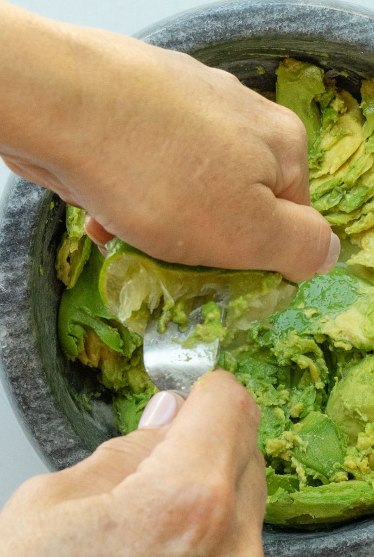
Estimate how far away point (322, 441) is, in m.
0.44
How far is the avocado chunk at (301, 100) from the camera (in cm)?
45.4
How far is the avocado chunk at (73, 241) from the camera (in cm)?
44.9
